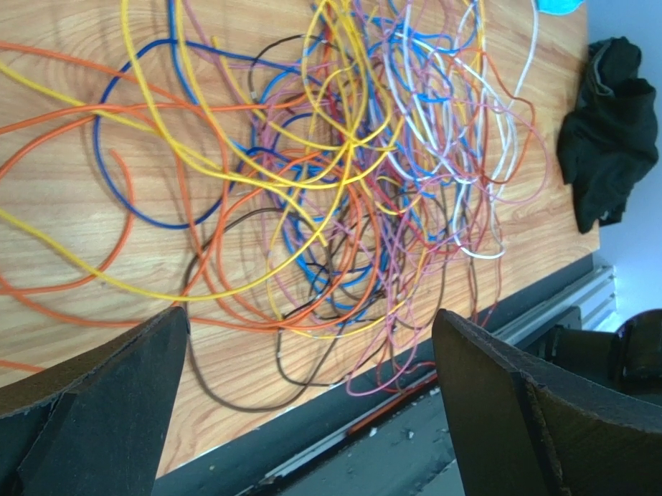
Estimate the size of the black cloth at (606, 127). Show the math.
Real size ≈ 25.0 cm
Endpoints: (604, 40), (609, 223)
Size in pixels = sqrt((609 - 604)^2 + (223 - 40)^2) = 183 px
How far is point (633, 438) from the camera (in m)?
0.056
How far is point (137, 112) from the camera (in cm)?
19.0
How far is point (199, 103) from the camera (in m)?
0.206
